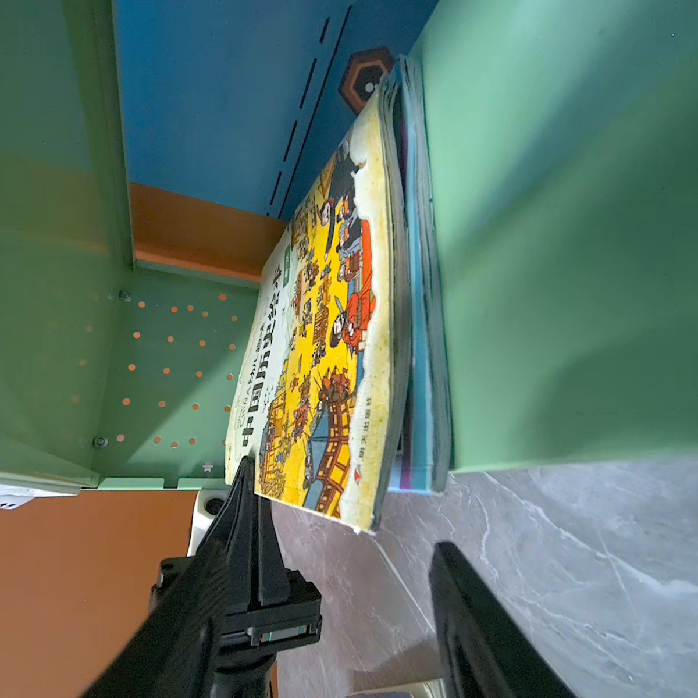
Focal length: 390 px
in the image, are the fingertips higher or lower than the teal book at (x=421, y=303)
lower
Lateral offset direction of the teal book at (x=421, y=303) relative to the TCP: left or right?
right
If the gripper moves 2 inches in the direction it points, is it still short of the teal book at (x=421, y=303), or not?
yes
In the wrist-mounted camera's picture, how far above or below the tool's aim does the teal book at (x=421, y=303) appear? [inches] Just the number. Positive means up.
1.2
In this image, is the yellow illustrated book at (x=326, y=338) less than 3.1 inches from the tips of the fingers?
no
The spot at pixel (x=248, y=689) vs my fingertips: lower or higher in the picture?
lower
